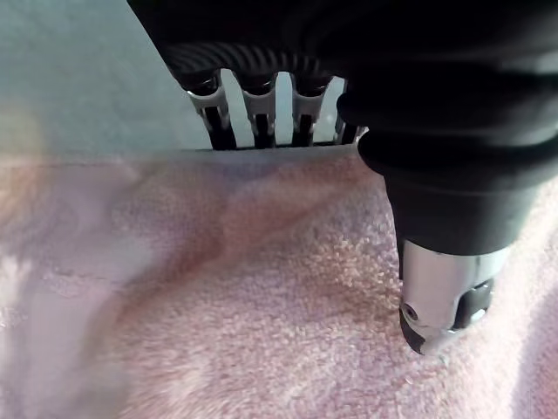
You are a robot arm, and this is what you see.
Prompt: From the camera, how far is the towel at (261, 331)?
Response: 10.1 centimetres

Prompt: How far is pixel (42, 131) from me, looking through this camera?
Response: 13.4 centimetres

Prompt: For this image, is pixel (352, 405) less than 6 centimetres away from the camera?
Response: no

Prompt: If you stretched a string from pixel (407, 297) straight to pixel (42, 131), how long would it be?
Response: 18.4 centimetres

